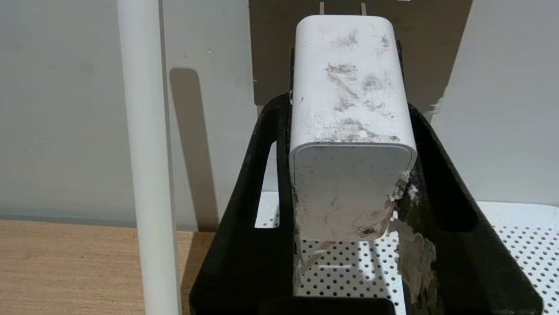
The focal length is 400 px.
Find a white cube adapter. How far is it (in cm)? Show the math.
Pixel: (353, 149)
Opposite edges: (291, 128), (411, 128)
Size in the image = 411 − 291 = 120 px
Actual size ≈ 2.8 cm
Depth = focal length × actual size / size in the image = 400 × 2.8 / 120 = 9.3 cm
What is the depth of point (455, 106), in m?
0.192
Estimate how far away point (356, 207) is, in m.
0.108
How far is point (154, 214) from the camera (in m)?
0.149
